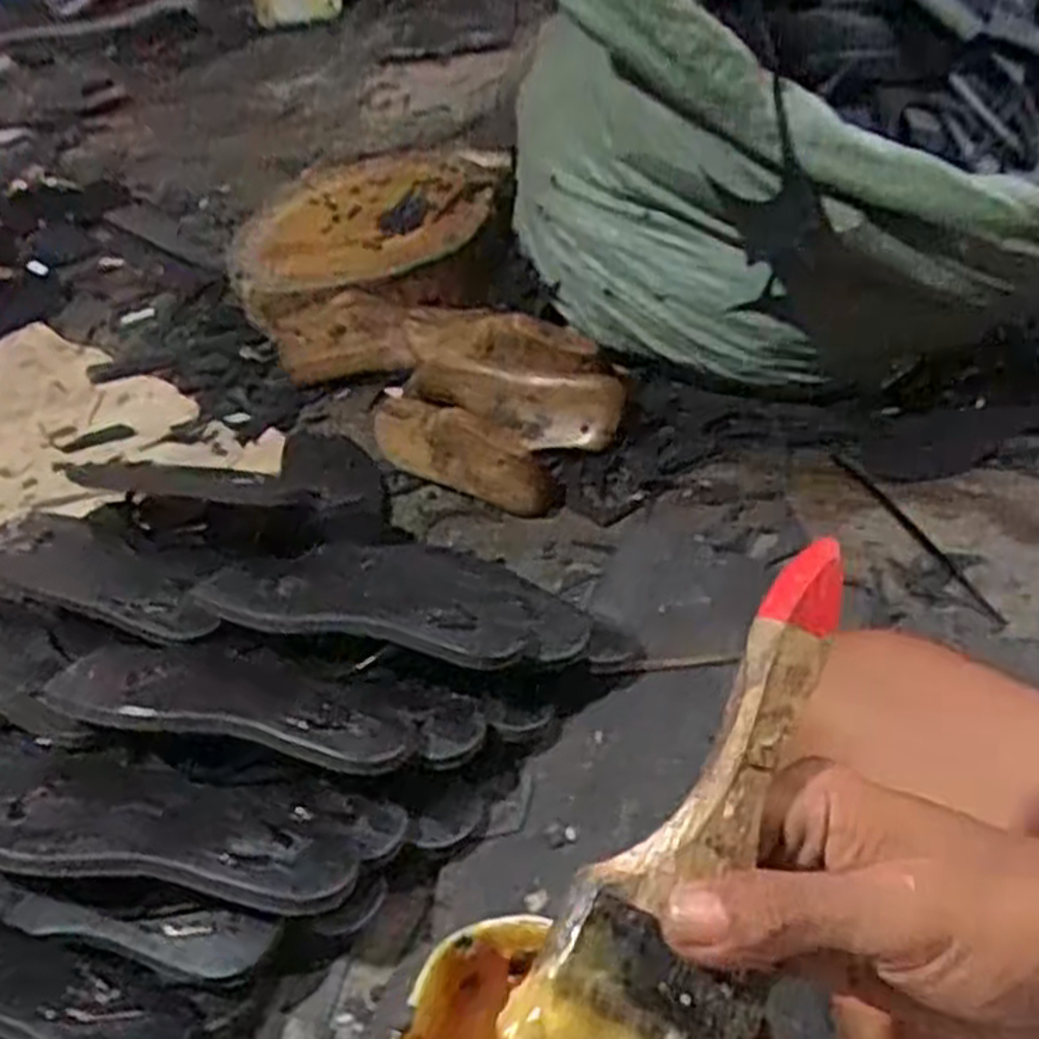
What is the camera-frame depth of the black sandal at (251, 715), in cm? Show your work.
Opposite edges: (58, 672), (413, 738)
Physical size parallel to the image plane: about 24.5 cm
Size in the image = sqrt((413 - 58)^2 + (738 - 672)^2) = 361 px
Focal length: about 1010 px
Depth = focal length * physical size / size in the image = 1010 * 24.5 / 361 = 68.5 cm
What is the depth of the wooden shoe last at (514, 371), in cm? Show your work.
Opposite edges: (404, 332), (624, 408)
Physical size parallel to the image plane: about 23.8 cm
Size in the image = sqrt((624 - 404)^2 + (408 - 332)^2) = 233 px
Depth = focal length * physical size / size in the image = 1010 * 23.8 / 233 = 103.2 cm
